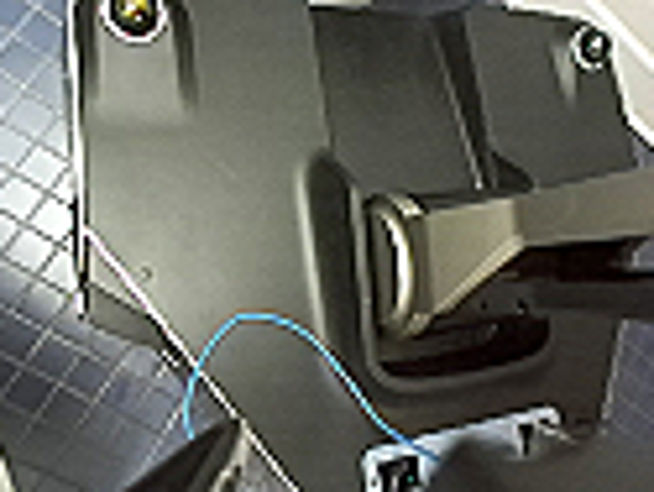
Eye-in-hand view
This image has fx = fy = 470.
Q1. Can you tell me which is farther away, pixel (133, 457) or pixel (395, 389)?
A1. Pixel (133, 457).

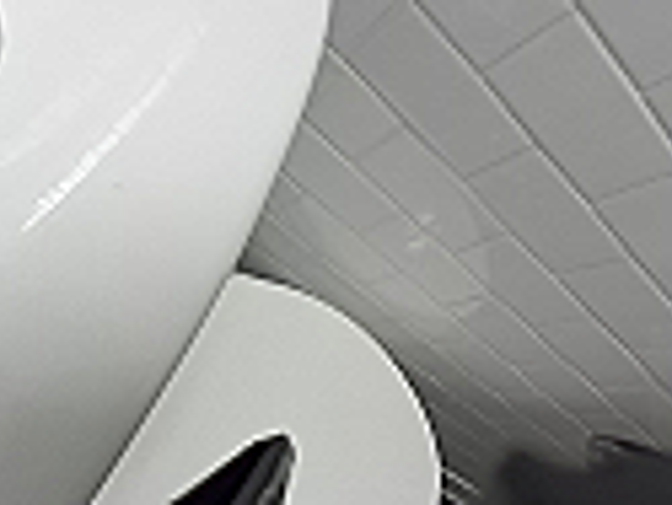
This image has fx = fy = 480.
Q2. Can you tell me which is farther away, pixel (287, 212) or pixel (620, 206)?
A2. Pixel (287, 212).

